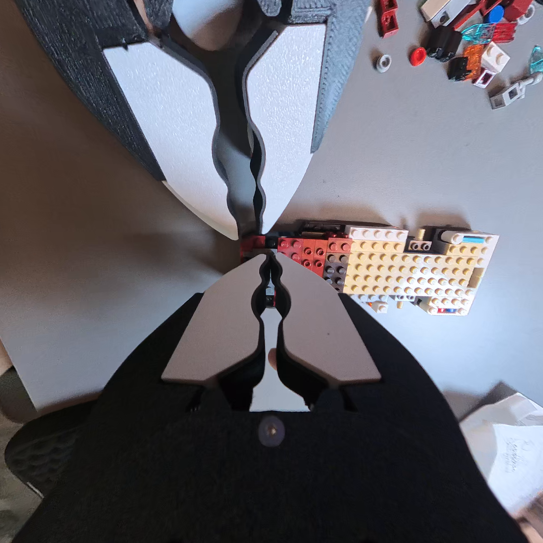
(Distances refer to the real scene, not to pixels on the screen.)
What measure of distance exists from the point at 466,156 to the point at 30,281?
0.326 m

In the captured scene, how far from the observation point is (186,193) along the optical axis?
10.2cm

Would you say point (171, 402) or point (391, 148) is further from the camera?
point (391, 148)

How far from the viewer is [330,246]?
14.7 centimetres

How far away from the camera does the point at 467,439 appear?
0.228 m

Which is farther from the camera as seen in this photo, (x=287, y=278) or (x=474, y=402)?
(x=474, y=402)

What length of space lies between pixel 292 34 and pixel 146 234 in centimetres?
14.1

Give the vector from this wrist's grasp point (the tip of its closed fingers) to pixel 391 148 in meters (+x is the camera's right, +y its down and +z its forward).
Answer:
(0.081, -0.074, 0.009)

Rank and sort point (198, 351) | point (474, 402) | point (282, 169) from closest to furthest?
point (198, 351) → point (282, 169) → point (474, 402)

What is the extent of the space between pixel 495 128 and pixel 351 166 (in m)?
0.098

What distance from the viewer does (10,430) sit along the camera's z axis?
1.167 m

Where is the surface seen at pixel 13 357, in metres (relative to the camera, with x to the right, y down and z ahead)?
(-0.214, 0.072, 0.190)

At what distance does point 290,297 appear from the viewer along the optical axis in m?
0.093

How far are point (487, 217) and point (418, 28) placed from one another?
0.134m

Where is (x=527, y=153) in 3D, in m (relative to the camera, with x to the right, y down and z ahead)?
(0.178, -0.082, 0.159)

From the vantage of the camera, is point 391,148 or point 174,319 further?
point 391,148

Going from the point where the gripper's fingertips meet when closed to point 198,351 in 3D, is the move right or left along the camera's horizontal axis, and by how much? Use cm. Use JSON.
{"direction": "left", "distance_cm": 2.2}

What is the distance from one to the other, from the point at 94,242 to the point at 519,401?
408mm

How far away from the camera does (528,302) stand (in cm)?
20.3

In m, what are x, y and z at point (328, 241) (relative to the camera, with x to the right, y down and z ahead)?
(0.037, -0.020, 0.148)

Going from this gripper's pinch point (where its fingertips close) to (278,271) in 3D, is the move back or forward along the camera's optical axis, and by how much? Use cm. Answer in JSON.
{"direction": "back", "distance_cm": 3.1}

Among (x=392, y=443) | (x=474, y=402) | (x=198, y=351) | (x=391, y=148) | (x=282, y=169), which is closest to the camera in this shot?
(x=392, y=443)

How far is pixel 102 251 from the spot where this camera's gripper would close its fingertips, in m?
0.124

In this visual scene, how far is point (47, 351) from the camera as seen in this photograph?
0.190 meters

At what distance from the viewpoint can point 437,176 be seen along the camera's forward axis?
0.161 meters

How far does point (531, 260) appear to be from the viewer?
188 mm

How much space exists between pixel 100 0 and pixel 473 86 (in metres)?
0.196
